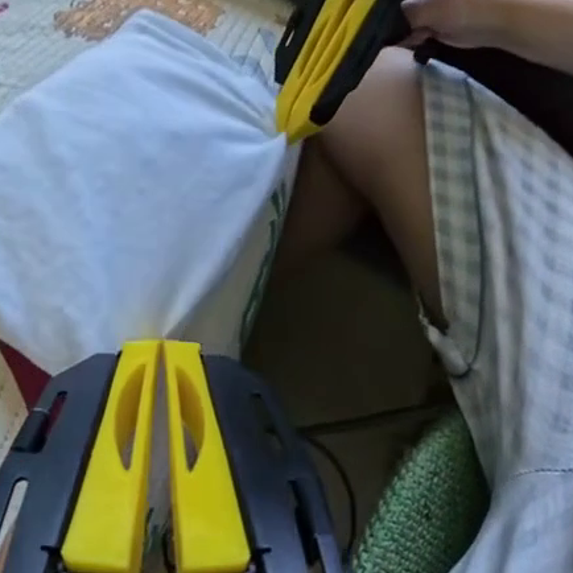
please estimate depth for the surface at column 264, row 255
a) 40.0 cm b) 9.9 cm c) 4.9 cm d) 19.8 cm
a)
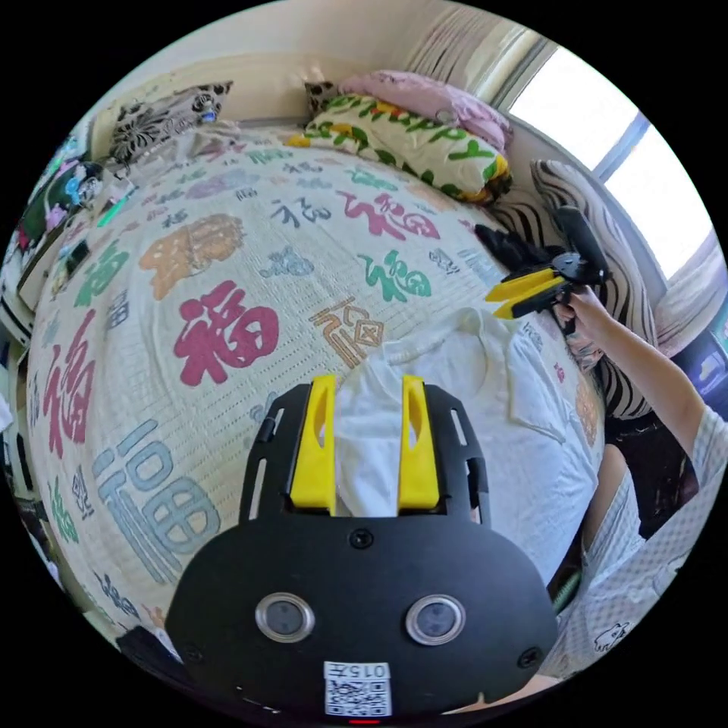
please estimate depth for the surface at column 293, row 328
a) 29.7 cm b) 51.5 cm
a)
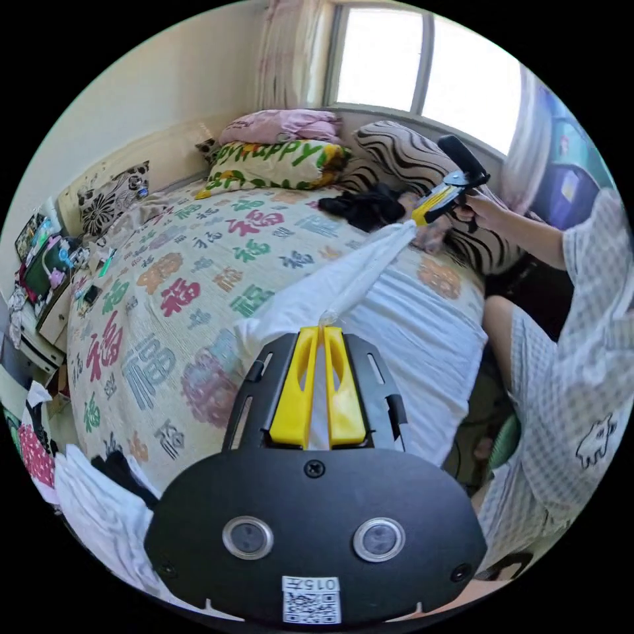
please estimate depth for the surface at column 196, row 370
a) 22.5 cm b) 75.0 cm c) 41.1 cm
c)
